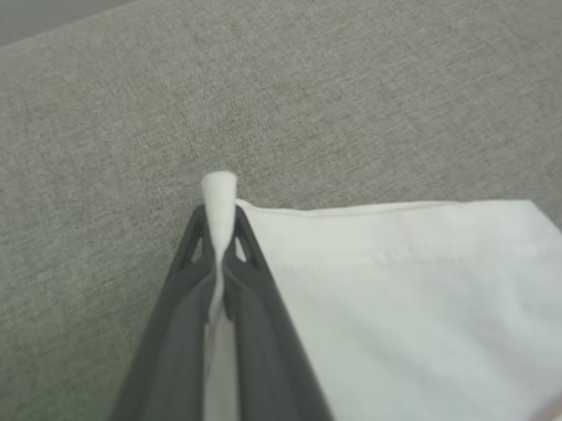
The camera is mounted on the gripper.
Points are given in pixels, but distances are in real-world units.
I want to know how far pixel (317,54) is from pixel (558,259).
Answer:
0.109 m
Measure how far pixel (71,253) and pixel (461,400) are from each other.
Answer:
0.124 m
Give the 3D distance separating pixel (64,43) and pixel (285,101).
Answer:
0.096 m
